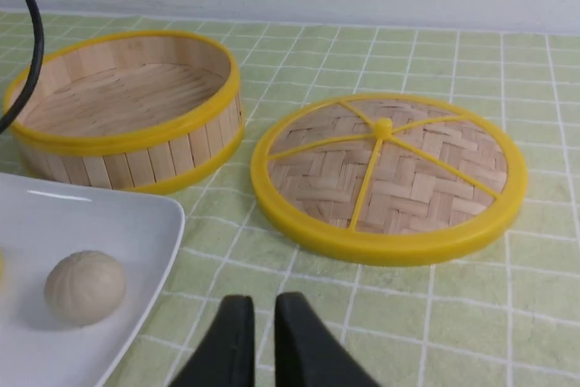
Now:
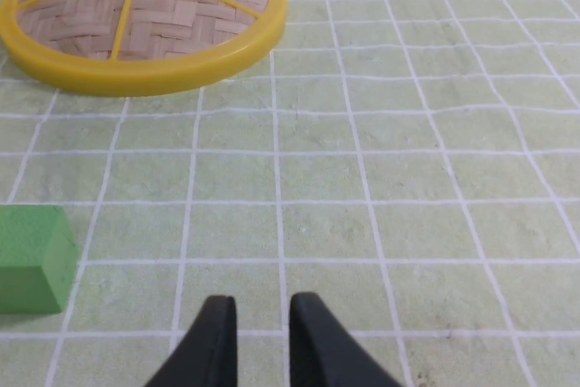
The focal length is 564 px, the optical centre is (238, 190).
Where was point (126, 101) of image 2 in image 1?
[359, 269]
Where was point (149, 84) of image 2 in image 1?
[383, 258]
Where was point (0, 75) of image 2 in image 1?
[250, 222]
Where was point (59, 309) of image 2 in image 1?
out of view
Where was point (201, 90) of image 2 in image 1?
[432, 268]
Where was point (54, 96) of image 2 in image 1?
[295, 252]
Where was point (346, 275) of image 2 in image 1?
out of view
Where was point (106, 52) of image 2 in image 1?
[346, 220]
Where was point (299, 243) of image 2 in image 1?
out of view
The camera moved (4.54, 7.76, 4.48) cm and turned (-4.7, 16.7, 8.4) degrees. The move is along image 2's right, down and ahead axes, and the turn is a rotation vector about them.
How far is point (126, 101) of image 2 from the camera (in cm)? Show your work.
Same point in image 1: (359, 269)
Lens distortion: small
Corrected for the turn = (359, 269) rotated by (4.7, -16.7, -8.4) degrees = (199, 215)
Parallax in y = 215 - 101 = 114 px
Pixels from centre = 215 - 190 = 25 px
Depth = (focal length * move down - pixels from centre * move ahead) / parallax = (564 * 7.76 - 25 * 4.48) / 114 = (4376.64 - 112) / 114 = 4264.64 / 114 = 37.4 cm
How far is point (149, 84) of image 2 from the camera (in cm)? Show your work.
Same point in image 1: (383, 258)
Lens distortion: small
Corrected for the turn = (383, 258) rotated by (4.7, -16.7, -8.4) degrees = (220, 201)
Parallax in y = 201 - 84 = 117 px
Pixels from centre = 201 - 190 = 11 px
Depth = (focal length * move down - pixels from centre * move ahead) / parallax = (564 * 7.76 - 11 * 4.48) / 117 = (4376.64 - 49.28) / 117 = 4327.36 / 117 = 37.0 cm
